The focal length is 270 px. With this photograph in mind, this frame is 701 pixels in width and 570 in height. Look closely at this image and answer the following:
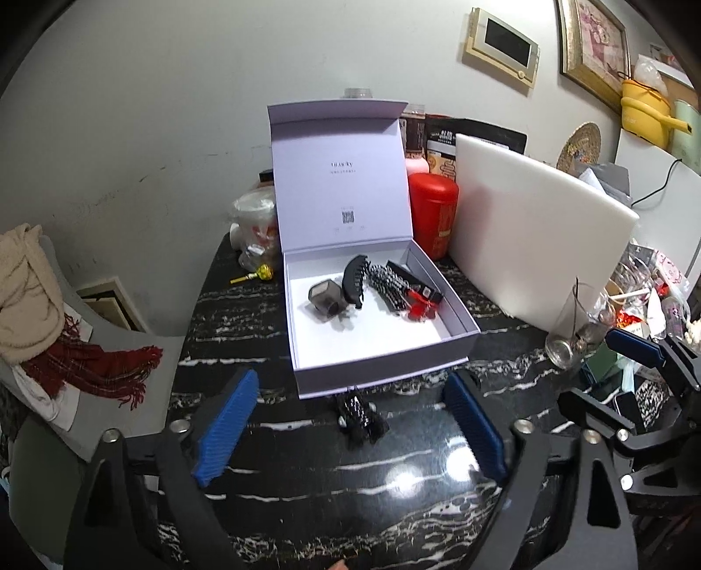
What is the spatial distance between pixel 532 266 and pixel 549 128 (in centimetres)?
60.9

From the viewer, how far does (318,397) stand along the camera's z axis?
0.978 feet

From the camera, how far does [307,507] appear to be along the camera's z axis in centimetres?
20.1

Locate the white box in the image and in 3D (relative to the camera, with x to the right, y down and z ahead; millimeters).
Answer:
(386, 373), at (43, 90, 305)

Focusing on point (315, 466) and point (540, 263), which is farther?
point (540, 263)

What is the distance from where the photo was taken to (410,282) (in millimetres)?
400

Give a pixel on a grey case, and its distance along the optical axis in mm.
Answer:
(325, 301), 372 mm

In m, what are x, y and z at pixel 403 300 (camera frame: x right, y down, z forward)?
(0.079, 0.006, 0.387)

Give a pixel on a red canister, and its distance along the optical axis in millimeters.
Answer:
(431, 215), 435 millimeters

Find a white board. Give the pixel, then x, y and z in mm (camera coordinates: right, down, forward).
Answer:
[539,245], at (275, -74, 314)

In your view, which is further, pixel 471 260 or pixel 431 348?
pixel 471 260

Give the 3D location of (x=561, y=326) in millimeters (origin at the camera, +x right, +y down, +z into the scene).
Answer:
(303, 43, 294)

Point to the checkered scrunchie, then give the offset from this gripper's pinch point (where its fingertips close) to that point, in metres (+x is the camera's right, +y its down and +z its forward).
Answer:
(387, 287), offset (0.058, -0.049, 0.277)

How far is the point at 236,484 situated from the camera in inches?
8.34

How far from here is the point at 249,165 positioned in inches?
20.89

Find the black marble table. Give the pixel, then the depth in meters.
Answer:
[306,491], 0.214 meters

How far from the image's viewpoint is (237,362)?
33.2cm

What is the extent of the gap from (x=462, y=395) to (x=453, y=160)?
50.8 cm

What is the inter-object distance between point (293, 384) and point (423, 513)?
212 mm

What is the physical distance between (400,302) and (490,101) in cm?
59.4

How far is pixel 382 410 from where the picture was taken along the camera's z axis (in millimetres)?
286

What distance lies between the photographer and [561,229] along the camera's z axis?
27.8cm
